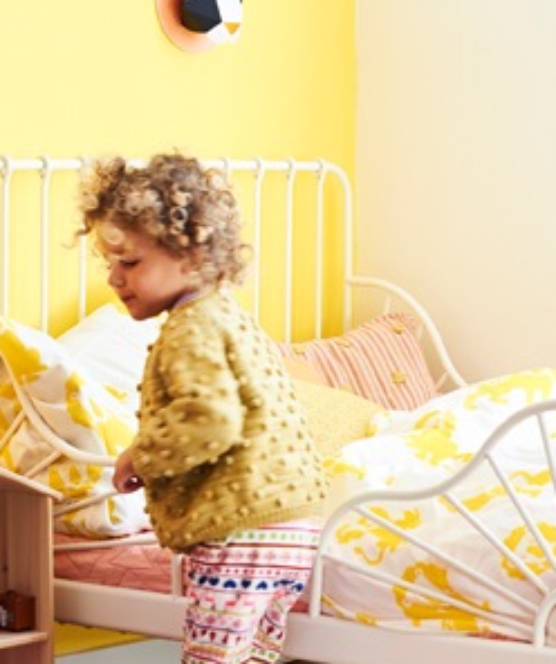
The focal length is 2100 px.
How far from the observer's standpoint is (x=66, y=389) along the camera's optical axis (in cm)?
328

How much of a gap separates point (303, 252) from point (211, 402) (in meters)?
1.43

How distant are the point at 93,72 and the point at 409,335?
0.79 meters

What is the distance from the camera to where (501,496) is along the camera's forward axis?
2.88 m

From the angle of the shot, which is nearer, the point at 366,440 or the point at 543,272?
the point at 366,440

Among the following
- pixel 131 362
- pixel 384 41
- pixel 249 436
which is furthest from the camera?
pixel 384 41

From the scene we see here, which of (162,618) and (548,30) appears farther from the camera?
(548,30)

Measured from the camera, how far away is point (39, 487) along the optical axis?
3.15m

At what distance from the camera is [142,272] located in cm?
283

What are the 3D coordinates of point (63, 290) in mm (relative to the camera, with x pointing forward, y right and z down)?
(3741, -380, -74)

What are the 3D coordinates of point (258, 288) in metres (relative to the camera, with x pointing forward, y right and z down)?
(4.03, -0.04, -0.08)

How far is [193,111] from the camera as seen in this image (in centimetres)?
392

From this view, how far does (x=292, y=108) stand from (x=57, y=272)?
662mm

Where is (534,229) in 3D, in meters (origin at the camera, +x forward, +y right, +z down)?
(3.97, 0.49, -0.19)

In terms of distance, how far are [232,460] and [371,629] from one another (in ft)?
1.02

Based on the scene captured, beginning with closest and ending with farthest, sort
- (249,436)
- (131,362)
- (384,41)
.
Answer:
(249,436) < (131,362) < (384,41)

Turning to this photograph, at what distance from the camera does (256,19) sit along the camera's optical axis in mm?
4036

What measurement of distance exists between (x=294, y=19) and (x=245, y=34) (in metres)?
0.14

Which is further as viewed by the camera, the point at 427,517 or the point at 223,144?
the point at 223,144

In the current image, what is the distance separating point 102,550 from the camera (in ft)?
10.8

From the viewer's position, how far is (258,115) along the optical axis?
405cm

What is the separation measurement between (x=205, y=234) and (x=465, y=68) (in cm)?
140

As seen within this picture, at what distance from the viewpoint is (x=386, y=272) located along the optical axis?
4.22 metres
